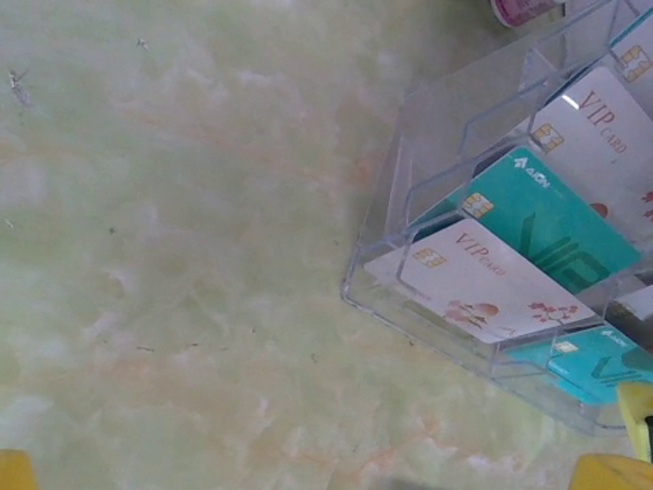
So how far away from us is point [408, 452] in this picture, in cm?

Depth: 23.4 centimetres.

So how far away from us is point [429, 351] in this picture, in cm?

Depth: 24.9 centimetres.

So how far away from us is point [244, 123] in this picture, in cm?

Depth: 20.7 centimetres.

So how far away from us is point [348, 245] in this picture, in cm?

Depth: 22.9 centimetres.

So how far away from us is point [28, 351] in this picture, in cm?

Depth: 15.2 centimetres.

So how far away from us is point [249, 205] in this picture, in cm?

Depth: 20.3 centimetres.

